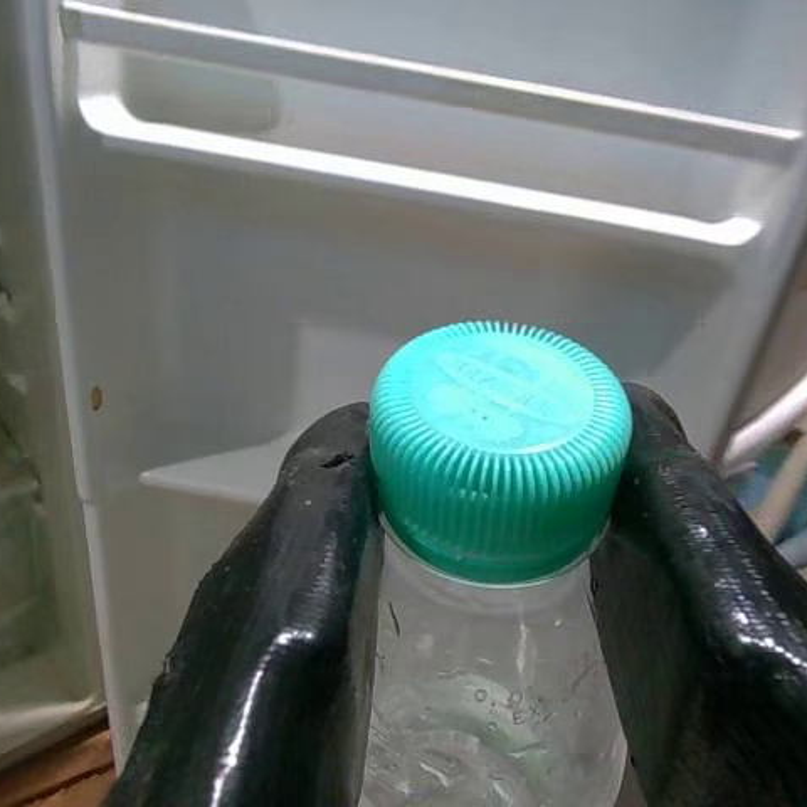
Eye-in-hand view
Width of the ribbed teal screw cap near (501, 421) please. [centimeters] 3 cm
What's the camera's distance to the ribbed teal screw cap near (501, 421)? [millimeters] 75 mm
